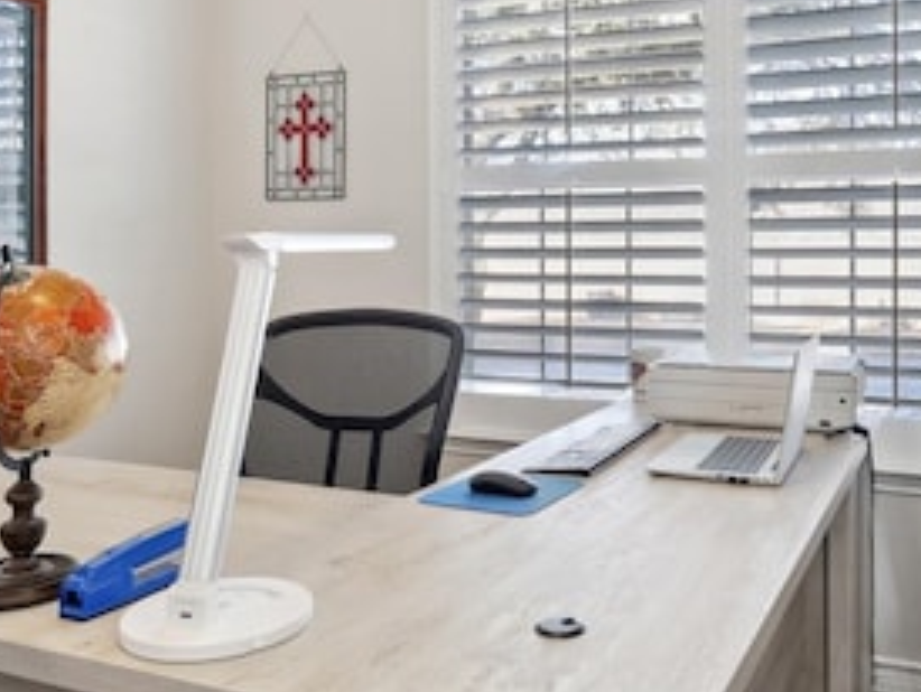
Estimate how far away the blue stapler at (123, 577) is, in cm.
118.1
